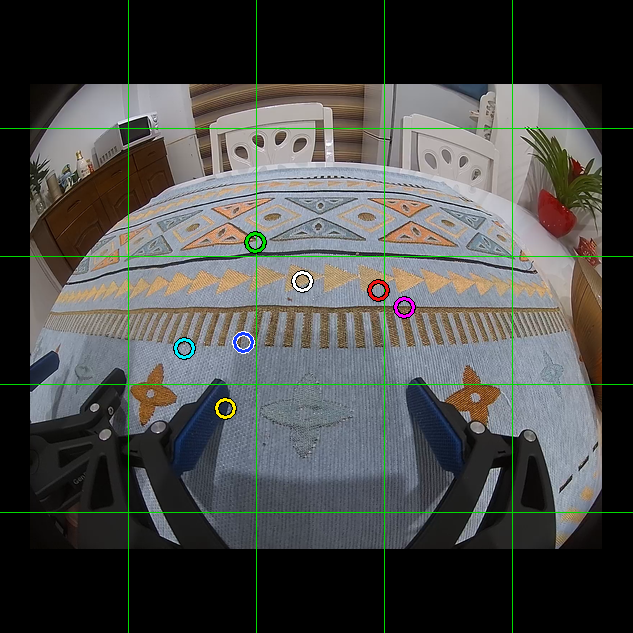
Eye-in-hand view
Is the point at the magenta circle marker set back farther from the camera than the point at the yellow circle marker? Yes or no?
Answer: Yes.
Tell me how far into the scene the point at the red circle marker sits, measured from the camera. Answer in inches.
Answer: About 5.9 in.
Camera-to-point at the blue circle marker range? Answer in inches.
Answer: About 5.0 in.
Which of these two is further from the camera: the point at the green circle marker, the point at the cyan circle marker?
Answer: The point at the green circle marker.
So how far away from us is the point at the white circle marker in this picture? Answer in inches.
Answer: About 6.2 in.
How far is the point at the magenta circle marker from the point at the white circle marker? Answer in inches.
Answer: About 2.9 in.
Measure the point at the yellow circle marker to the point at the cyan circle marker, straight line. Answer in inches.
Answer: About 2.1 in.
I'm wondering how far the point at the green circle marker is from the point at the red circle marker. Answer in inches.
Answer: About 4.6 in.
